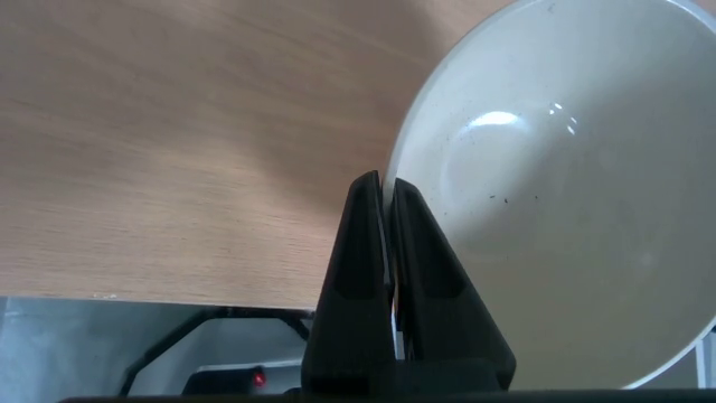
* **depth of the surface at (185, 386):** 625 mm.
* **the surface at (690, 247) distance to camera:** 166 mm.
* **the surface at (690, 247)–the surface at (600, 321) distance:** 52 mm.
